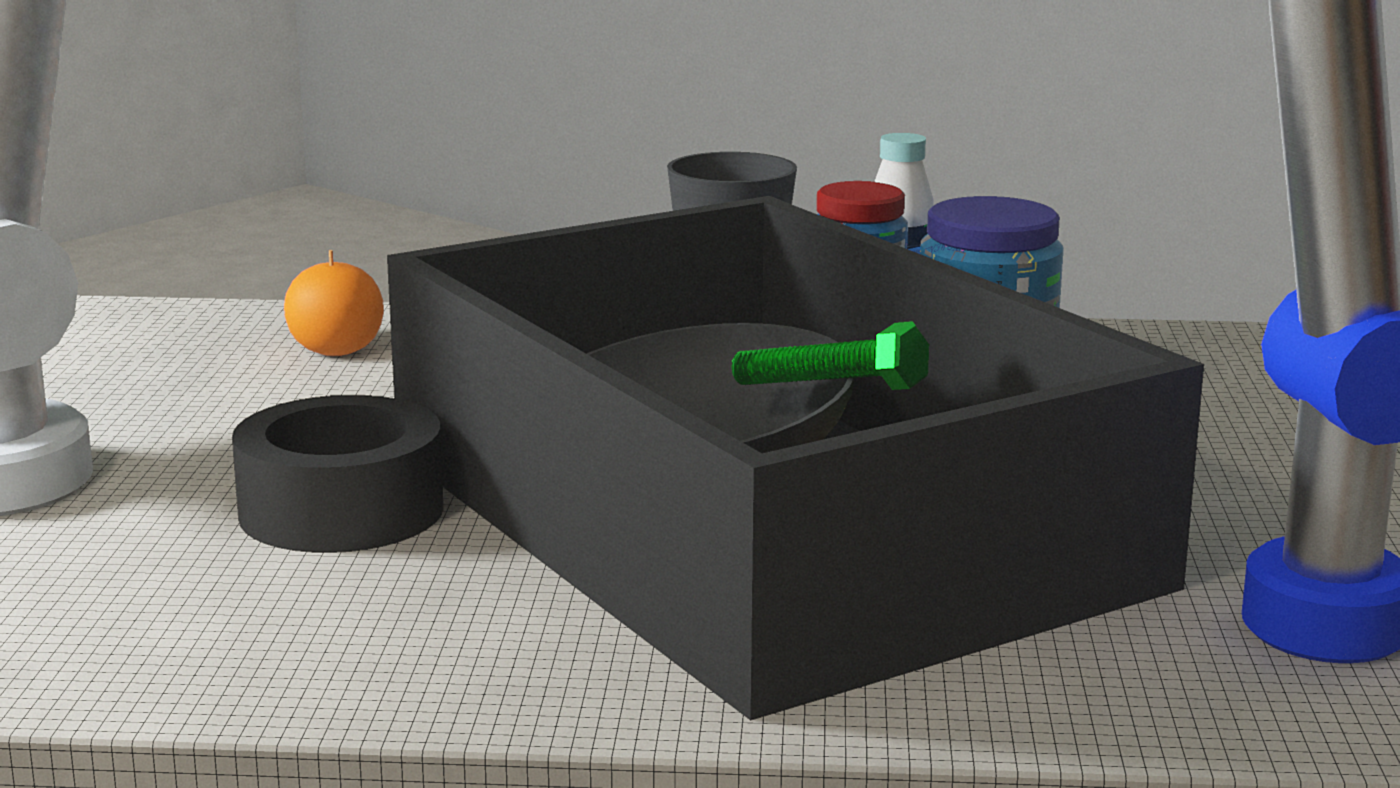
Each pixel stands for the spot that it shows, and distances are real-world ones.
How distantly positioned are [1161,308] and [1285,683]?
9.342ft

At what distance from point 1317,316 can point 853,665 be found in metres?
0.261

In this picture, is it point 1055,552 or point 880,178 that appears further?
point 880,178

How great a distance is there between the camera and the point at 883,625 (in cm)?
94.9

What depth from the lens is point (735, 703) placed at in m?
0.932

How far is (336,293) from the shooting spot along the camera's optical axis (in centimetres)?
135.8

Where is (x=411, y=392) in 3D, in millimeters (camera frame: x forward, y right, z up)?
(1191, -164, 1)

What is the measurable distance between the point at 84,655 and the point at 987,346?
1.616 ft

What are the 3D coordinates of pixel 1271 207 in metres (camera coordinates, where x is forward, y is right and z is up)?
(3.550, 0.969, 0.316)

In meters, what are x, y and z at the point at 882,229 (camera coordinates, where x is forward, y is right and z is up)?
(1.302, 0.113, 0.102)

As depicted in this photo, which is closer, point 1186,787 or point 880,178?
point 1186,787

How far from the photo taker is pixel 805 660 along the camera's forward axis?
3.050 feet

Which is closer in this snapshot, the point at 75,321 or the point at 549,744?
the point at 549,744

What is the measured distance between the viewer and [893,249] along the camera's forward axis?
3.936 ft

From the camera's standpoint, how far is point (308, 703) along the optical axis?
0.937m

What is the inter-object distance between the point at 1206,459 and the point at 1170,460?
0.212 m

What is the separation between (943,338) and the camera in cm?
116.6

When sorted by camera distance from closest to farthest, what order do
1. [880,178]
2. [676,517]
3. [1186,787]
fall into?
[1186,787], [676,517], [880,178]

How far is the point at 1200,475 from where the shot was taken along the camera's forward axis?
1196mm

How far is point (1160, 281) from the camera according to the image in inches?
146.57

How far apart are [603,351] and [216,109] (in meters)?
3.903

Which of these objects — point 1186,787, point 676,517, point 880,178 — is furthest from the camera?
point 880,178

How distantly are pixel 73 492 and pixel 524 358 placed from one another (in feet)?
0.952
